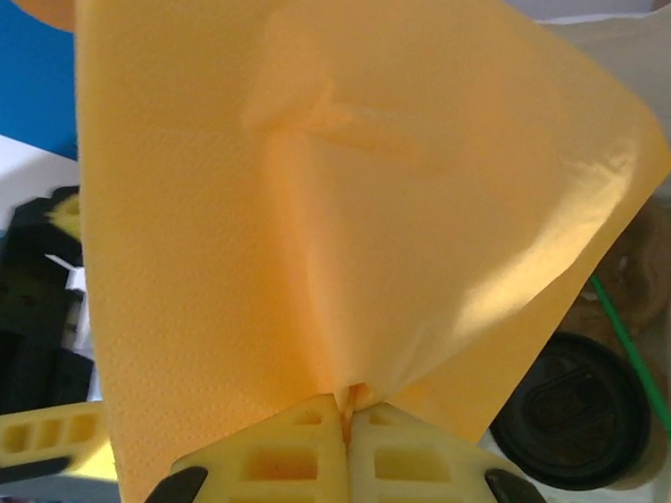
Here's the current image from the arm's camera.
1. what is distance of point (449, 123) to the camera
About 12 cm from the camera.
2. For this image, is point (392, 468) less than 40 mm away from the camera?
nope
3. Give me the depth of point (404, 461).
That's 7 cm.
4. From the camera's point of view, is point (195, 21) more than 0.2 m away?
nope
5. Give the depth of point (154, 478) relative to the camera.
It's roughly 9 cm from the lens.
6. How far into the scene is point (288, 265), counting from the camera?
10 cm or so.
